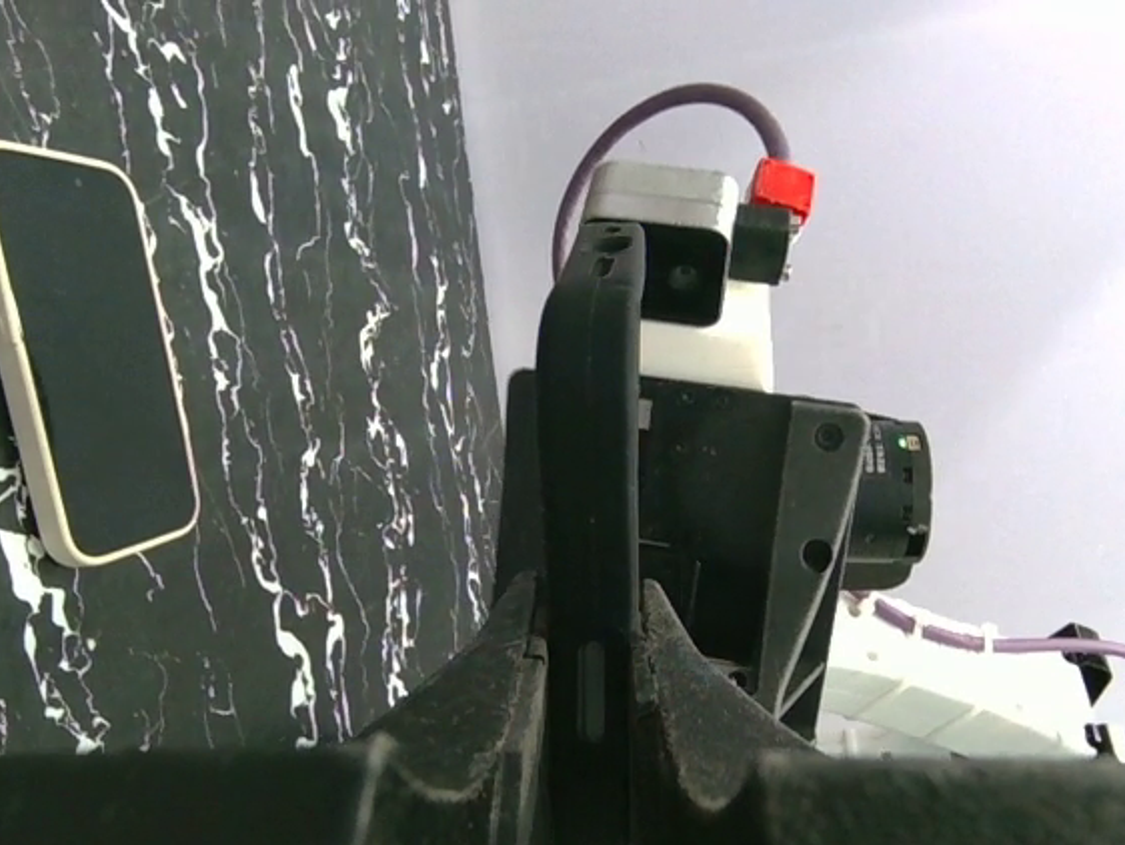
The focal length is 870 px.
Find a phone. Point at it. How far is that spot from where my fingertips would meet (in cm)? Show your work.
Where the fingertips would meet: at (589, 592), depth ≈ 14.9 cm
Phone: at (49, 205), depth ≈ 30.7 cm
Forward = object depth - fingertip depth = 30.7 - 14.9 = 15.8 cm
Right of the fingertips ≈ -19.6 cm
Down from the fingertips ≈ -11.9 cm
Distance = sqrt(forward^2 + right^2 + down^2) = sqrt(15.8^2 + (-19.6)^2 + (-11.9)^2) = 27.8 cm
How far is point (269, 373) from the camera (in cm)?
45.2
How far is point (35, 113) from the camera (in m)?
0.319
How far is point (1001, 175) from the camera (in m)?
0.719
